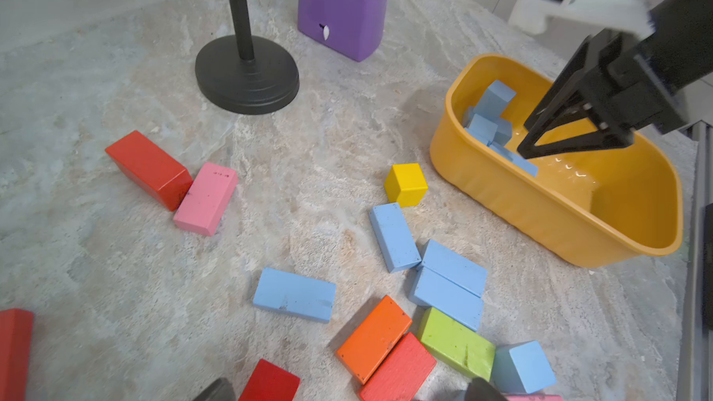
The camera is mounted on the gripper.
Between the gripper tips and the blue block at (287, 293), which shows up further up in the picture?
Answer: the blue block at (287, 293)
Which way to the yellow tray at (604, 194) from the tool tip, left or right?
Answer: right
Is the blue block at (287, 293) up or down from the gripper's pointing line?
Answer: down
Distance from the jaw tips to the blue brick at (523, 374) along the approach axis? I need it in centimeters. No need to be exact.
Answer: 7
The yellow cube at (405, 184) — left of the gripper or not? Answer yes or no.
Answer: no
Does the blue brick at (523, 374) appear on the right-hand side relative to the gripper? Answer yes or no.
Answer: yes
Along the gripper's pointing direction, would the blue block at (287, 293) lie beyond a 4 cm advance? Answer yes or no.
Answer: yes
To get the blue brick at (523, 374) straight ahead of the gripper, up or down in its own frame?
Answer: down
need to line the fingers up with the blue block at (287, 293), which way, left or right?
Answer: left
